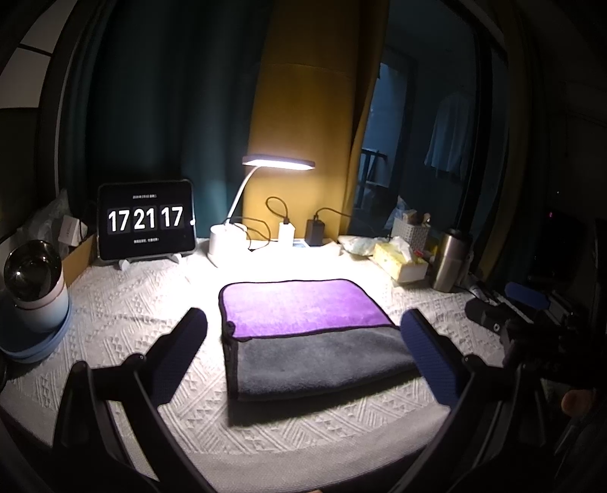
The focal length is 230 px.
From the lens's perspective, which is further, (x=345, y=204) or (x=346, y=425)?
(x=345, y=204)

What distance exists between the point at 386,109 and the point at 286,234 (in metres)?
2.425

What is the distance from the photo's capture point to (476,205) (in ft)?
3.381

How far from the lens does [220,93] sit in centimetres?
44.4

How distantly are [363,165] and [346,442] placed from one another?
2569mm

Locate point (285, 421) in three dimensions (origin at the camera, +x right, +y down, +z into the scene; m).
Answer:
(-0.019, 0.204, 0.210)

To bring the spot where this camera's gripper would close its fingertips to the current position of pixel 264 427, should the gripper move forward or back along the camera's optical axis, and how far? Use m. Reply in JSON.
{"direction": "forward", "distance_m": 0.068}

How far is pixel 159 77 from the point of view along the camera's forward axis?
14.55 inches

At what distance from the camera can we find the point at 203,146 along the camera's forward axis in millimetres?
495

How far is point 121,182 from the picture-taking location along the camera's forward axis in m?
0.444

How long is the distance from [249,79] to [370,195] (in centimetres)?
220.7

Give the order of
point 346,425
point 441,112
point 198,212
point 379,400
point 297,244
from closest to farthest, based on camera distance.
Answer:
point 346,425 → point 379,400 → point 198,212 → point 297,244 → point 441,112

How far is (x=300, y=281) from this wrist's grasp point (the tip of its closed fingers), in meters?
0.375

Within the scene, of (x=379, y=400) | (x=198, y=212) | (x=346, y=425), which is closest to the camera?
(x=346, y=425)

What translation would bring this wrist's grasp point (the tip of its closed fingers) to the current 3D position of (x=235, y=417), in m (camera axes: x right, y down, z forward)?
(-0.076, 0.162, 0.073)

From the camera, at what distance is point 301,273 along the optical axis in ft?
1.788

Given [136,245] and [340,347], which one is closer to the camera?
[340,347]

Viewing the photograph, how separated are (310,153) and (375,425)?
573 millimetres

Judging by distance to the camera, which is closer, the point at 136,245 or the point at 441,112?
the point at 136,245

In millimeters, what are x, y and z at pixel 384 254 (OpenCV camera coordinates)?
(207, 25, 563)

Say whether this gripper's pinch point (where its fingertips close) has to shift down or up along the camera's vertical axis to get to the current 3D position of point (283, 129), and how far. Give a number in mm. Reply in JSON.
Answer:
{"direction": "up", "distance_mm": 317}

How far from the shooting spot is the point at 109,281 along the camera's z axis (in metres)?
0.349

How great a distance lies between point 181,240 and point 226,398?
15.38 inches

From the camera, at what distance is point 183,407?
0.194 metres

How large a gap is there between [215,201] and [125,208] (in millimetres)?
239

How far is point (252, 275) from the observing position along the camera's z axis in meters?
0.495

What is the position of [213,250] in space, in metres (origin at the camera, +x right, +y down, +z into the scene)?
(-0.211, 0.015, 0.524)
